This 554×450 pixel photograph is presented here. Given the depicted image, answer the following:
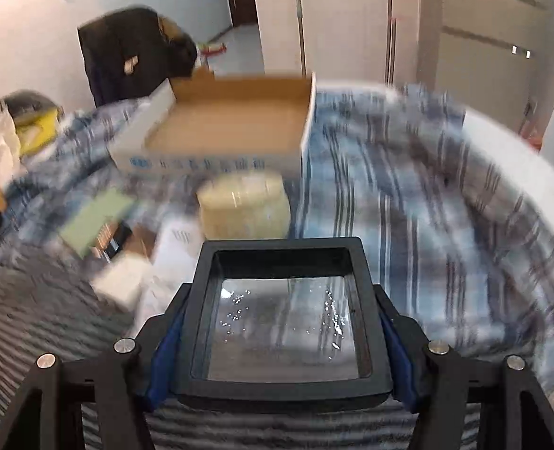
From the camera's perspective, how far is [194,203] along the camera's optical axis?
0.982 ft

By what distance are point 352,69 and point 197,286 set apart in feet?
5.784

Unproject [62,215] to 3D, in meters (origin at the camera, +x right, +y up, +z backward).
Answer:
(-0.283, 0.010, -0.307)

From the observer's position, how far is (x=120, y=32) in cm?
109.7

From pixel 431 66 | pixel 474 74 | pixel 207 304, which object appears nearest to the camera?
pixel 207 304

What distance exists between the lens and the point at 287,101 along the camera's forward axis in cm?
40.1

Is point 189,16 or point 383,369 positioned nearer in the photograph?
point 383,369

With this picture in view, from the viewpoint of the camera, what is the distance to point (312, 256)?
123 millimetres

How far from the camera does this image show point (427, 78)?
3.752 ft

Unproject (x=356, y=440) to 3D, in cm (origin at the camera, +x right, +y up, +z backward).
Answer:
(4.3, -11.9, -12.4)

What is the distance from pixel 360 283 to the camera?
0.333 ft

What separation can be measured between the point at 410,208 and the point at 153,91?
149.9cm

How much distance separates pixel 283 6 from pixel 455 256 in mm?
1662

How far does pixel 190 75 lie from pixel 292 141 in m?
1.387

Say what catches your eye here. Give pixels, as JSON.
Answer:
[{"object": "black tray", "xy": [287, 313]}]

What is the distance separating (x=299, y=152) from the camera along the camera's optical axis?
0.892 feet

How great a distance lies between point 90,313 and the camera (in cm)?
18.9

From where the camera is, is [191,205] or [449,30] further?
[449,30]
